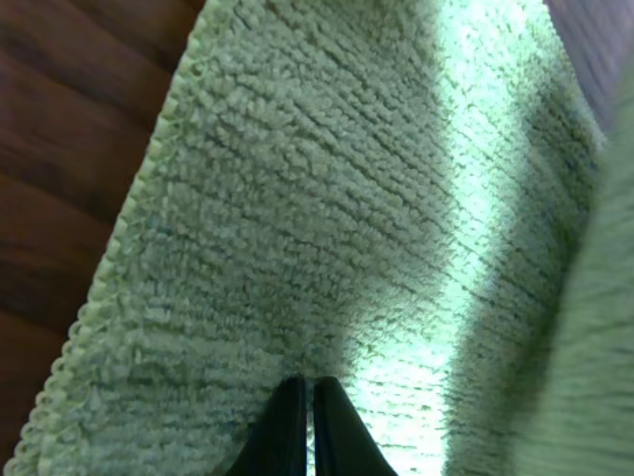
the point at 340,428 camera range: 68 mm.
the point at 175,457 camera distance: 74 mm.
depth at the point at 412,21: 90 mm.
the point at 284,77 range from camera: 74 mm.
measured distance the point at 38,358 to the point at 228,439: 36 mm.
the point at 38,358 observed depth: 65 mm.
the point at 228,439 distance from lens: 80 mm.
